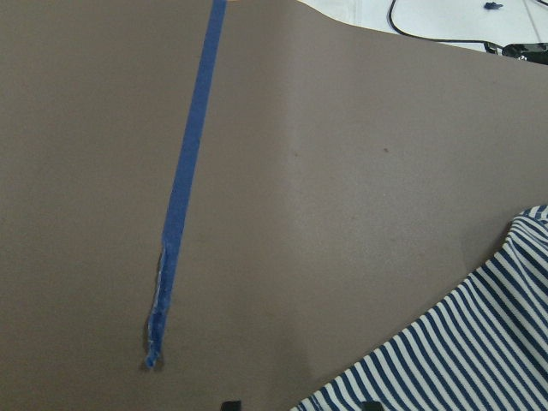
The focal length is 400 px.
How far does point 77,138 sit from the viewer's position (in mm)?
223

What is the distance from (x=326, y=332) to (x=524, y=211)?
154 mm

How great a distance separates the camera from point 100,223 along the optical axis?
0.202 metres

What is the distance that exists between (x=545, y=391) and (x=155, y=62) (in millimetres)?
288

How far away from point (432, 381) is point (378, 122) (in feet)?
0.526

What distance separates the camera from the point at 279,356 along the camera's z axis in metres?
0.186

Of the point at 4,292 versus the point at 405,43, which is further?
the point at 405,43

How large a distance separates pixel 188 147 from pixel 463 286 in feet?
0.567

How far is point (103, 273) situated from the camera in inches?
7.52

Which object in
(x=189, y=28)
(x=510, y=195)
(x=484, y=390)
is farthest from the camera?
(x=189, y=28)

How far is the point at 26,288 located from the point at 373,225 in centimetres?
17.9

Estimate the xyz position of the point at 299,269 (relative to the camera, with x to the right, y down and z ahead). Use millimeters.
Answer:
(13, 32, 208)

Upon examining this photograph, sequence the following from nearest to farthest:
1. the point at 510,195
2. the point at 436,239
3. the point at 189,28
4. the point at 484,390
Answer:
the point at 484,390, the point at 436,239, the point at 510,195, the point at 189,28

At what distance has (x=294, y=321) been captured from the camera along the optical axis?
0.195 m

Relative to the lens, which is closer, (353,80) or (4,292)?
(4,292)

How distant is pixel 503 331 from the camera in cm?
20.8

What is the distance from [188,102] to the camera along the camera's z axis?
248 millimetres

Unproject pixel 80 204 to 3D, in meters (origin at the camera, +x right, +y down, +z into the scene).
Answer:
(-0.100, -0.002, 0.205)

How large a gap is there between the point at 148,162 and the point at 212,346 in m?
0.107

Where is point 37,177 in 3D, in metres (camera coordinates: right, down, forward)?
(-0.124, -0.016, 0.208)

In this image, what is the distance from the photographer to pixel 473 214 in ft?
0.803

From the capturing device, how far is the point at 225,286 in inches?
7.78

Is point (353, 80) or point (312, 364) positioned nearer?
point (312, 364)
